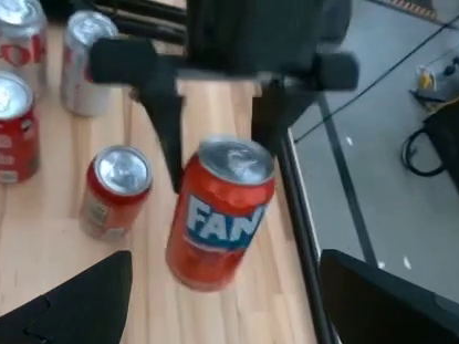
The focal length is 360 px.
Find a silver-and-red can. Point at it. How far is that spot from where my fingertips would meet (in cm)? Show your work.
Where the fingertips would meet: at (231, 263), depth ≈ 10.9 cm
Silver-and-red can: at (118, 176), depth ≈ 33.9 cm
Ahead = object depth − fingertip depth = 33.9 − 10.9 = 23.0 cm
Right of the fingertips ≈ -8.4 cm
Down from the fingertips ≈ -4.3 cm
Straight-line distance = √(ahead² + right² + down²) = √(23.0² + (-8.4)² + (-4.3)²) = 24.9 cm
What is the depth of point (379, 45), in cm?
263.1
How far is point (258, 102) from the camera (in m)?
0.280
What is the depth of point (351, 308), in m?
0.089
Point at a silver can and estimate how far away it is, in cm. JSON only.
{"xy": [84, 94], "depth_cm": 44.9}
